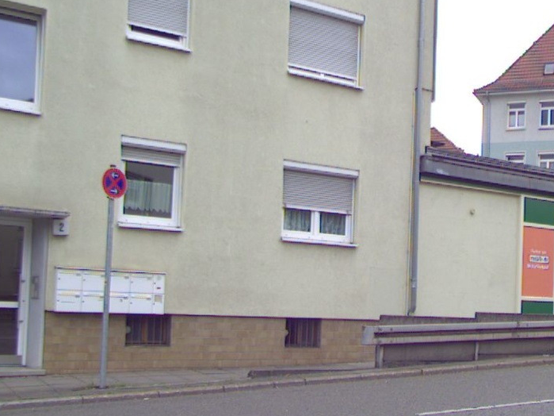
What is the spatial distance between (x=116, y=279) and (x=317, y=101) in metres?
4.91

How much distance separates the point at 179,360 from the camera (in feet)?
43.1

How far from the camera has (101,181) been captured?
11.0 metres

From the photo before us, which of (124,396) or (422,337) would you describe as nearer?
(124,396)

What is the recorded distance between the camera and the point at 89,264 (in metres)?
12.4

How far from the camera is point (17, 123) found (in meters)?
12.2

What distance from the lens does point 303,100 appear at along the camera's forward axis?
14.6 m

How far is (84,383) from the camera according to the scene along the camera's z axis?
10.6m

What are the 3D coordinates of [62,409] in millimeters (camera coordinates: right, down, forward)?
(-2449, 2225, 9061)

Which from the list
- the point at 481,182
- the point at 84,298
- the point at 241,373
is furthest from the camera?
the point at 481,182

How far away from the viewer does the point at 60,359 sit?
1225 centimetres

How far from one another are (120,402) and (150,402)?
1.21 feet

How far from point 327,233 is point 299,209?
0.69 m

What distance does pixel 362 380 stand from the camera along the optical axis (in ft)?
36.3

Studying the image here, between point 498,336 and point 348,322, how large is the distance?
9.25ft

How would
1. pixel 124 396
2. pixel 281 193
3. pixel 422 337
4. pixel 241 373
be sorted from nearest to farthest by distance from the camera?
1. pixel 124 396
2. pixel 241 373
3. pixel 422 337
4. pixel 281 193

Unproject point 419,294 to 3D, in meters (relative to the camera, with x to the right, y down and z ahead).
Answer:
(2.92, 1.68, 15.62)

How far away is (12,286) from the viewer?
12.2 metres

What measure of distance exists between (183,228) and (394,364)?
13.6 feet

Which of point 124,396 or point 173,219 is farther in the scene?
point 173,219

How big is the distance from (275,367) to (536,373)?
4.05 metres

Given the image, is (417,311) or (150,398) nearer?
(150,398)

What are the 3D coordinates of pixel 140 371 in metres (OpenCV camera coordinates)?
(-2.06, 2.41, 12.02)
